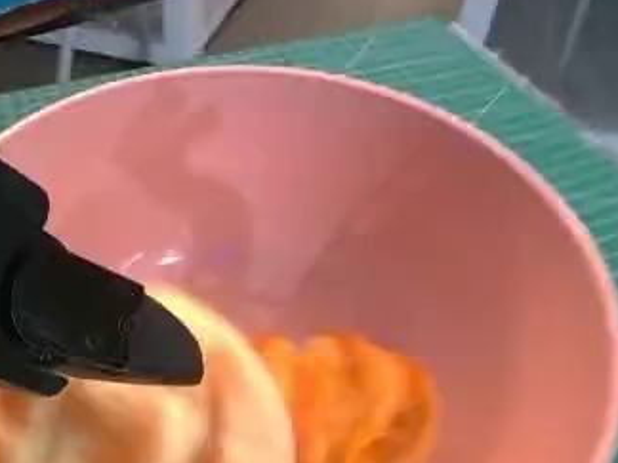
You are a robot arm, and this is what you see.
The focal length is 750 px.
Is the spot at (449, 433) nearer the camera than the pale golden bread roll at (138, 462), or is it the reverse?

pale golden bread roll at (138, 462)

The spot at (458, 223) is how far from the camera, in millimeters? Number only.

261

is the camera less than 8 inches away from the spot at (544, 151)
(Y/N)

N

